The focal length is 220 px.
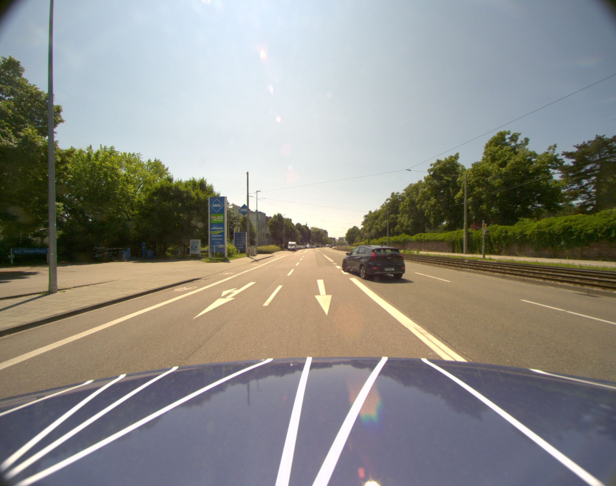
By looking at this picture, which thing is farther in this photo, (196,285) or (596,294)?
(196,285)

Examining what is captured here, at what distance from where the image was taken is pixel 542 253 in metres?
19.8

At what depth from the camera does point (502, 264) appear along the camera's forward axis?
57.9 ft

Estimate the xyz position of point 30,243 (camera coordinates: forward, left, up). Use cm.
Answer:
(2713, 3345, -3)

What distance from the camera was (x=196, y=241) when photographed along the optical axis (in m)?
29.2

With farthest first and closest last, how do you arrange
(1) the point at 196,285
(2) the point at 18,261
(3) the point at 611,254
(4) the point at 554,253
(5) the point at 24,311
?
(2) the point at 18,261
(4) the point at 554,253
(3) the point at 611,254
(1) the point at 196,285
(5) the point at 24,311

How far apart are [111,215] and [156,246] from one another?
10.7 metres

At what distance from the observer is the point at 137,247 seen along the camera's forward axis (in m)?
33.1

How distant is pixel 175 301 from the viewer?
7.40 metres

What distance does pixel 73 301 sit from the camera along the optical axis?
7.12m

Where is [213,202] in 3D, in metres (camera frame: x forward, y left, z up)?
(24.53, 10.31, 4.43)

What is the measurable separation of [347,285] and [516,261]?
16.8 metres

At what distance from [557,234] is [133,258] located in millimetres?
40729

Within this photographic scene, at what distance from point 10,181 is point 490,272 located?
26.6 m

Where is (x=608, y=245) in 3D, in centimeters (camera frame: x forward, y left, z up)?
(1545, -2102, -17)

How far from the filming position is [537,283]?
31.8 ft

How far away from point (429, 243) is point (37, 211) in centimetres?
4586

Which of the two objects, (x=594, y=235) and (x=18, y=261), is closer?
(x=594, y=235)

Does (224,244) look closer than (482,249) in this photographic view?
Yes

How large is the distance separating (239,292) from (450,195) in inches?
1658

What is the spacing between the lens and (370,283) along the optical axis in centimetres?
931

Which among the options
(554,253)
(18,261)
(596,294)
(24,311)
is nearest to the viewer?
(24,311)

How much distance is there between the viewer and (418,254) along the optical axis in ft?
105
